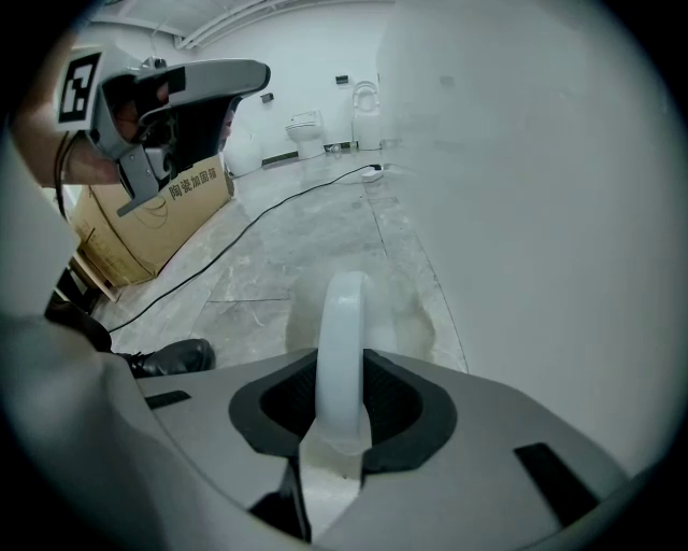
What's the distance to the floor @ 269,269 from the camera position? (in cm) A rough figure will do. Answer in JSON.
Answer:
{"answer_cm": 34}
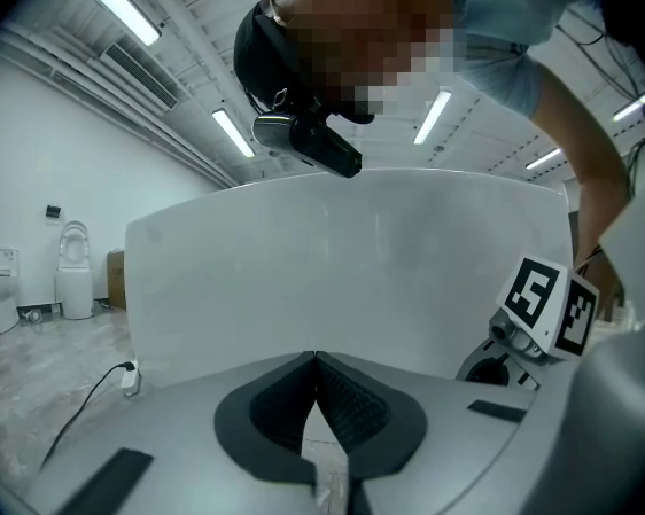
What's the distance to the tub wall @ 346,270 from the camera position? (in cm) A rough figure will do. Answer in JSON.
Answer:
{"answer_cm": 31}
